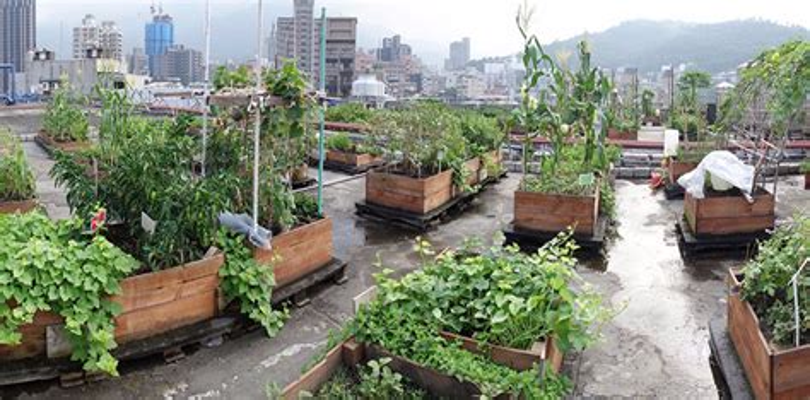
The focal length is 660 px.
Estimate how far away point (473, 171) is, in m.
8.63
